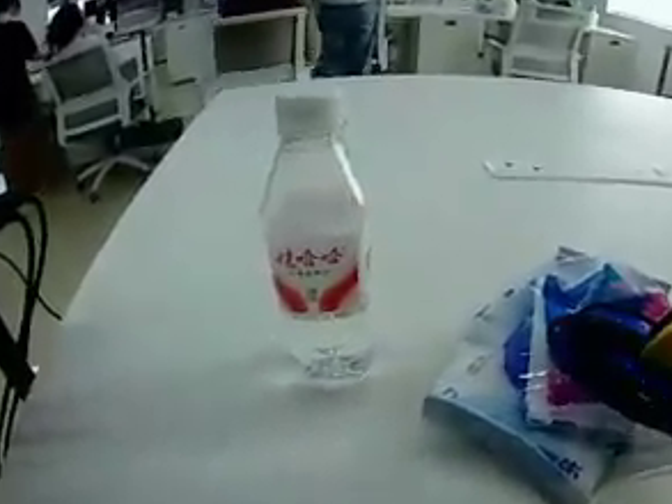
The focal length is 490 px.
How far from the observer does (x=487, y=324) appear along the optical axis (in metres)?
0.305

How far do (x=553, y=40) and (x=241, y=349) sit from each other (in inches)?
122.99

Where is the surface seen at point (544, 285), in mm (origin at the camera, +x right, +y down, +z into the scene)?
(148, 21, 323)

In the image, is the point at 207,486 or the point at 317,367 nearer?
the point at 207,486

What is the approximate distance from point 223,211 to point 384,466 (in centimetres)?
35.4

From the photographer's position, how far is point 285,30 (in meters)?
2.018

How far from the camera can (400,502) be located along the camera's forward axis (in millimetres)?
220

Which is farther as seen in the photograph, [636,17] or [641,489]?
[636,17]

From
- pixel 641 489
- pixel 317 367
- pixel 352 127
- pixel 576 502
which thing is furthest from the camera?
pixel 352 127

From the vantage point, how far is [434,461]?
23.8 cm

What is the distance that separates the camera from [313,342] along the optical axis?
269 millimetres

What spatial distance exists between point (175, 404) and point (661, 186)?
61.3 cm

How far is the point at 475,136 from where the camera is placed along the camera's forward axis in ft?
2.216

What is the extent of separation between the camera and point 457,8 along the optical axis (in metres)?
3.208

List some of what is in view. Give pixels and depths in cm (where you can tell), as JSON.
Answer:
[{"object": "long white strip", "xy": [576, 172], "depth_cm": 55.7}, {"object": "clear water bottle", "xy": [317, 260]}, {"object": "tissue packs", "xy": [519, 413], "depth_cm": 24.6}, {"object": "coil", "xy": [627, 379], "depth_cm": 22.4}, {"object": "table", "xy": [186, 500], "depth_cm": 23.4}]

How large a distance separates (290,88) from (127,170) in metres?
2.362

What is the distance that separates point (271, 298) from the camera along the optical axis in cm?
37.8

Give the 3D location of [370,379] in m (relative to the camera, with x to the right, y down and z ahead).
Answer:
(0.021, 0.079, 0.296)
